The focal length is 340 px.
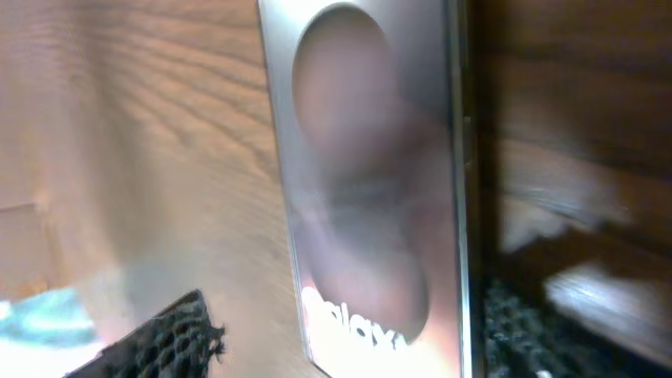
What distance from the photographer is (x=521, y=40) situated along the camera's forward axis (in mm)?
77

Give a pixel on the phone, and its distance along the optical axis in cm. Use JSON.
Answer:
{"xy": [368, 189], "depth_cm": 9.8}

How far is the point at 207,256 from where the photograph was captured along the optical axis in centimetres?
21.6

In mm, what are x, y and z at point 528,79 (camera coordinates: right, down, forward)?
(45, -25, 77)

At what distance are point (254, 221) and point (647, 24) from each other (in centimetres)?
15.1

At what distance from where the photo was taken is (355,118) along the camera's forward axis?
0.311 ft

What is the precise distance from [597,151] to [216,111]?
0.508 feet

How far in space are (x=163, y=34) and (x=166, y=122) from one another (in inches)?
2.05

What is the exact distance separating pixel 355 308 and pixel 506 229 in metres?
0.054

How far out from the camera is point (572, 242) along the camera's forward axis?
0.257 ft

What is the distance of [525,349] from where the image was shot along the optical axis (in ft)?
0.206

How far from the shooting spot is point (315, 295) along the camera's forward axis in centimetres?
12.8

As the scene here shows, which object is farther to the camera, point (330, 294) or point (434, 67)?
point (330, 294)

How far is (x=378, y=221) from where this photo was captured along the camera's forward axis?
98mm

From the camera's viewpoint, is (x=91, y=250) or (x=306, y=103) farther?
(x=91, y=250)

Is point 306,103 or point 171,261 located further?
point 171,261

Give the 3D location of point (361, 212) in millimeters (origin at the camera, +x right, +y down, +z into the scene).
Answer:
(8, 8, 101)

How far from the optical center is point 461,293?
0.086 m
